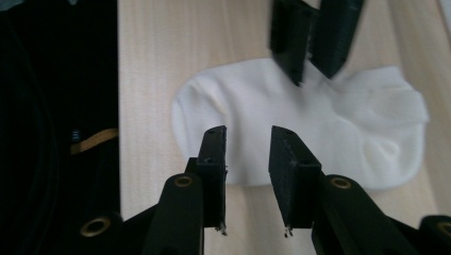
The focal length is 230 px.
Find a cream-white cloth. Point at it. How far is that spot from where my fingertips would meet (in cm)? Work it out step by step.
Where the fingertips would meet: pixel (243, 140), depth ≈ 11.2 cm
Cream-white cloth: pixel (355, 115), depth ≈ 15.9 cm
Forward = object depth - fingertip depth = 15.9 - 11.2 = 4.7 cm
Right of the fingertips ≈ 8.1 cm
Down from the fingertips ≈ -1.5 cm
Distance = sqrt(forward^2 + right^2 + down^2) = sqrt(4.7^2 + 8.1^2 + (-1.5)^2) = 9.5 cm
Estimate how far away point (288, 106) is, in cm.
16.1
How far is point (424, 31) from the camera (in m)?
0.170
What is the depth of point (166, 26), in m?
0.176
